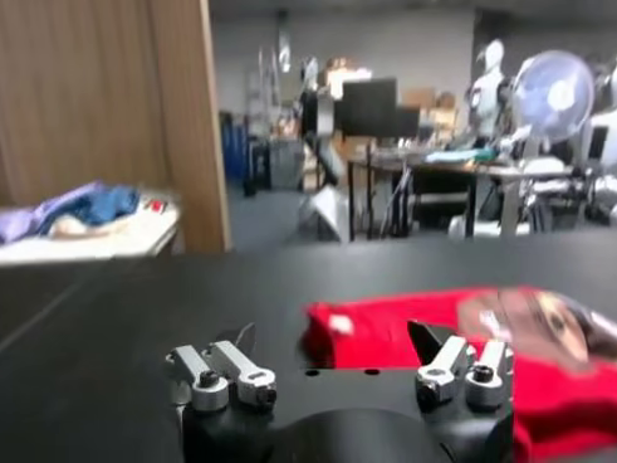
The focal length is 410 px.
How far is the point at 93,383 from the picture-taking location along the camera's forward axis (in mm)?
363

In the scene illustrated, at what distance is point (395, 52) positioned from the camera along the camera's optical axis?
6603 mm

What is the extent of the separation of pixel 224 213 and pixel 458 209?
3.41m

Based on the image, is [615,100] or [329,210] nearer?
[615,100]

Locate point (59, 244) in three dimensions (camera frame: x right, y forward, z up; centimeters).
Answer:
(-49.3, 82.2, -2.6)

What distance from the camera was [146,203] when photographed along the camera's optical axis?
107.9cm

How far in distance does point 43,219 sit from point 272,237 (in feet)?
10.06

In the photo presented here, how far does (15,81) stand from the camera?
1281mm

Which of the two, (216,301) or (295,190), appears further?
(295,190)

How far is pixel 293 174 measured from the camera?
6.47 m

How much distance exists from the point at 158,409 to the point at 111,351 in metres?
0.12

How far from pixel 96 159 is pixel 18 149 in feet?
0.73

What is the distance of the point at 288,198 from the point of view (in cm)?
578.1

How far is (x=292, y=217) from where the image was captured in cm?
466.4

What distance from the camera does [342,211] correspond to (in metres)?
3.61

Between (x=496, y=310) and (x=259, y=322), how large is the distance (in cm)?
25.1

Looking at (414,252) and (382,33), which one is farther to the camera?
(382,33)

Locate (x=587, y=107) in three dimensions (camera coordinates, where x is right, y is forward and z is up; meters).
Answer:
(1.134, 1.639, 0.502)

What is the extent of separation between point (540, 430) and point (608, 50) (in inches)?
301.94

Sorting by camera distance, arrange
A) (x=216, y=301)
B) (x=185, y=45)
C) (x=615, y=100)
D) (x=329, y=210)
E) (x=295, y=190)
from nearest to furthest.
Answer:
(x=216, y=301) → (x=185, y=45) → (x=615, y=100) → (x=329, y=210) → (x=295, y=190)

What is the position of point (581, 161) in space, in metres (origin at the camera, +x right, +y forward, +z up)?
(1.335, 1.976, 0.341)

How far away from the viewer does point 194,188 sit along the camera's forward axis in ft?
4.12

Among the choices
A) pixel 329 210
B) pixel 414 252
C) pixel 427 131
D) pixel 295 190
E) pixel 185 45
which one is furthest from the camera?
pixel 295 190
